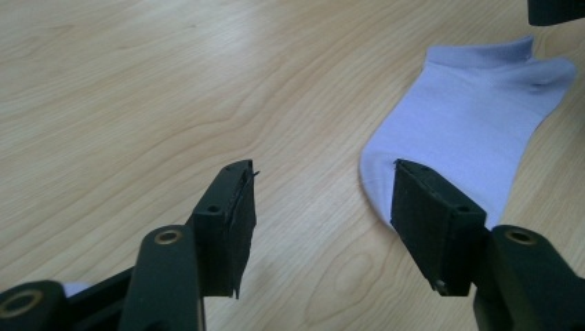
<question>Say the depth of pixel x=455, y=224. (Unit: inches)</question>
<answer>2.8in</answer>
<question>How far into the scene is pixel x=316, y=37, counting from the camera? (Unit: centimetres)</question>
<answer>23.9cm</answer>
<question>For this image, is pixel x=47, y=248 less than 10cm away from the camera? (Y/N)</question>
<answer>N</answer>
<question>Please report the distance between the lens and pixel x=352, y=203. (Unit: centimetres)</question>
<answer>16.7cm</answer>
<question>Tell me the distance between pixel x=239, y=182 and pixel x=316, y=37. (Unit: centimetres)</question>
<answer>18.9cm</answer>
